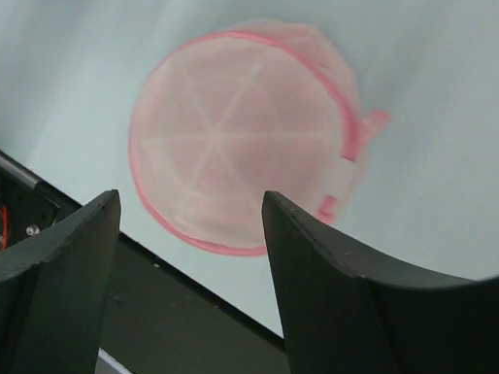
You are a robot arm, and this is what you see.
How far left or right should I steer the arm to line up with the laundry bag located at 250,112? (in mm) Count right as positive. +40
Would the laundry bag located at 250,112 remain out ahead of the end effector after it moves 210 millimetres forward? no
